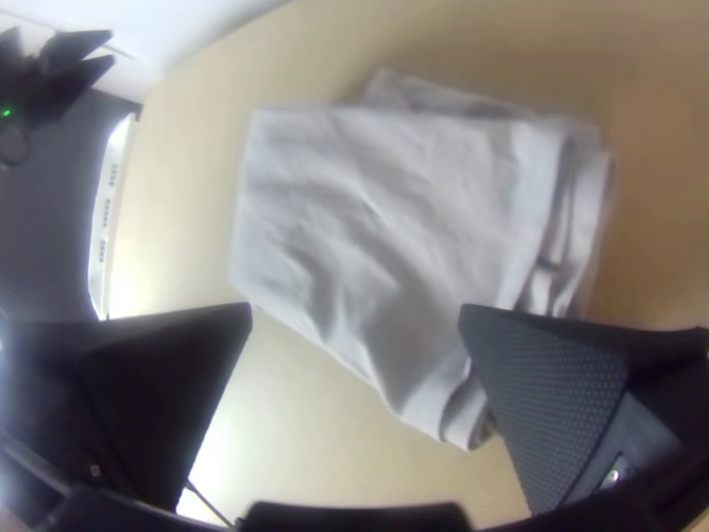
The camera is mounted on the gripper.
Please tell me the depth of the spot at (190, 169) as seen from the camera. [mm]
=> The spot at (190, 169) sits about 434 millimetres away.
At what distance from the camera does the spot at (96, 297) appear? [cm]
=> 81 centimetres, roughly.
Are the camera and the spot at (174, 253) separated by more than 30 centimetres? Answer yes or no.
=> yes
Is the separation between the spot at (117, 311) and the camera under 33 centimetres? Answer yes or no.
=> no
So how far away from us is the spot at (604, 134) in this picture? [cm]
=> I'd say 16 centimetres.
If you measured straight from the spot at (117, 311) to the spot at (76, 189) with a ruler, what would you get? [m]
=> Close to 0.95 metres.
